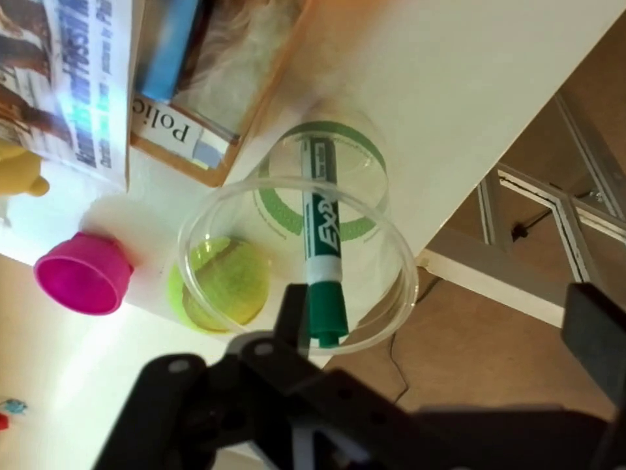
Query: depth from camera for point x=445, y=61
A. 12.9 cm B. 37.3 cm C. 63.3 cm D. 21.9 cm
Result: D. 21.9 cm
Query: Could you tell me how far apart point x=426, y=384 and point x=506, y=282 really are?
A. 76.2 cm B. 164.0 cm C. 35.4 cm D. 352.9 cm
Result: B. 164.0 cm
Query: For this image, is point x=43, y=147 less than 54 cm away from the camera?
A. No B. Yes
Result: B. Yes
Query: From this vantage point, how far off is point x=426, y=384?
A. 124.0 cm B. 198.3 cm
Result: B. 198.3 cm
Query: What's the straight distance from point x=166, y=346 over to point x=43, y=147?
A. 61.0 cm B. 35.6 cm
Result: A. 61.0 cm
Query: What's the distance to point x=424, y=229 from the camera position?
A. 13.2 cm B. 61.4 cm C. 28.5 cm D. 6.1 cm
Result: C. 28.5 cm
